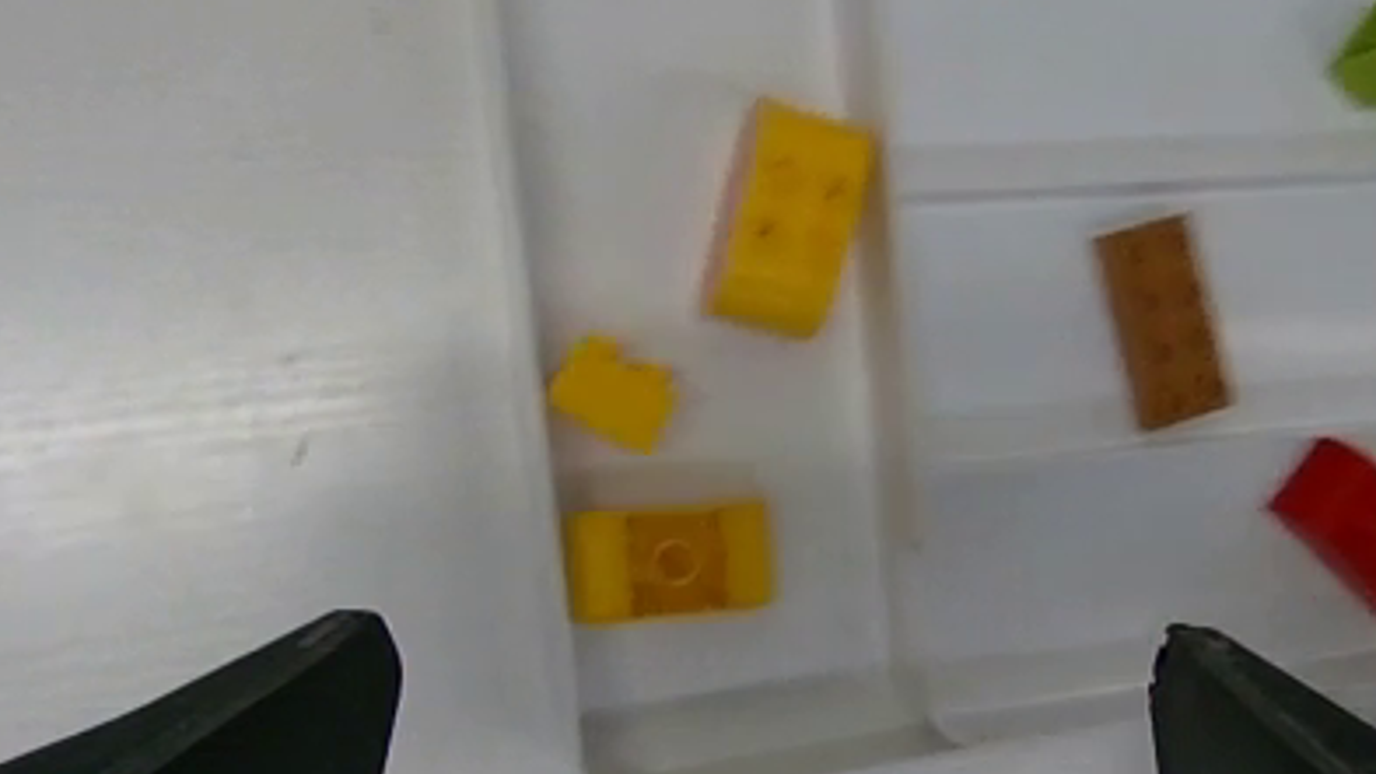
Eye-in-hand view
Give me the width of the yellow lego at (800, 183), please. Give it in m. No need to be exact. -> 0.03 m
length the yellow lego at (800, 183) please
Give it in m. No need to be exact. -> 0.06 m
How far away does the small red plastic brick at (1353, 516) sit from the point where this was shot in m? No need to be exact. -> 0.44 m
